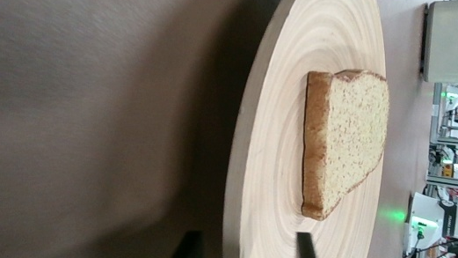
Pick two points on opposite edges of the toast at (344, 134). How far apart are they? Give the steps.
True span ≈ 11.3 cm
Opposite edges: (342, 198), (348, 70)
Span in the image = √((348 − 342)² + (198 − 70)²) = 128 px
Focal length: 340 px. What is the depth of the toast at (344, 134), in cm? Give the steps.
Distance from the camera = focal length × true span ÷ span in the image = 340 × 11.3 ÷ 128 = 30.0 cm
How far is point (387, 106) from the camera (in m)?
0.365
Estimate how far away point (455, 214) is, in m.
1.137
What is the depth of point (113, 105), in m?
0.135
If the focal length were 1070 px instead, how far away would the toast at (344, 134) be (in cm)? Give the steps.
Distance from the camera = focal length × true span ÷ span in the image = 1070 × 11.3 ÷ 128 = 94.5 cm
